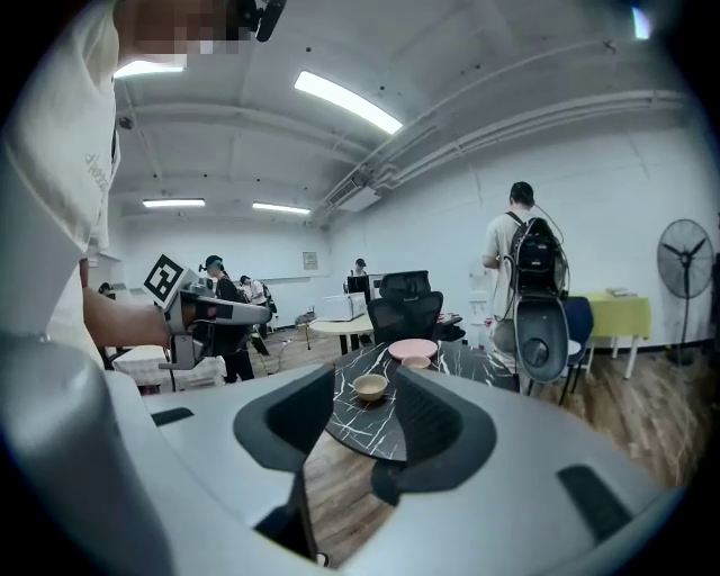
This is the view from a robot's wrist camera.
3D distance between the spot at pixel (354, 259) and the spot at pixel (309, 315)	2.14 metres
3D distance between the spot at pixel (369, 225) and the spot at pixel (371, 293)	1.96 metres
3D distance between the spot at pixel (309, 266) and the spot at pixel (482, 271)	4.45 metres
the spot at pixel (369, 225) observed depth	3.90 metres
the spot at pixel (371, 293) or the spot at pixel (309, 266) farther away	the spot at pixel (309, 266)
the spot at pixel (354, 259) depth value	4.43 metres
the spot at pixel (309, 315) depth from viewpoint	4.90 metres
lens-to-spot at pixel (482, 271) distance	1.97 metres
